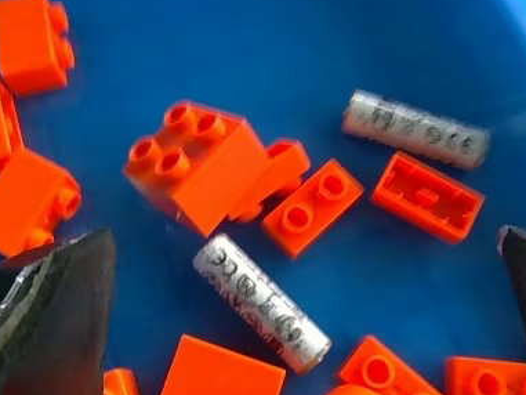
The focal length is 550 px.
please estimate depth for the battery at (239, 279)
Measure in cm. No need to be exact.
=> 15
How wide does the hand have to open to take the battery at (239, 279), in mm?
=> 13
